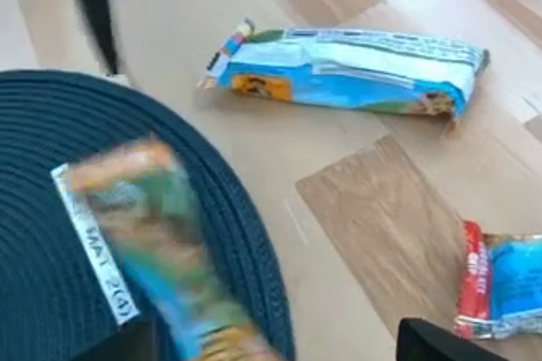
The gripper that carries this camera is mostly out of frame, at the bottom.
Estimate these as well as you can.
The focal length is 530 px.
Operator: How far are you from the tan granola bar near column 198, row 339? Measure from the fingertips. (Unit: millimeters) No need to be exact. Use a full sentence.
Robot: Measured from the fingertips, the tan granola bar near column 198, row 339 is 72 mm away.
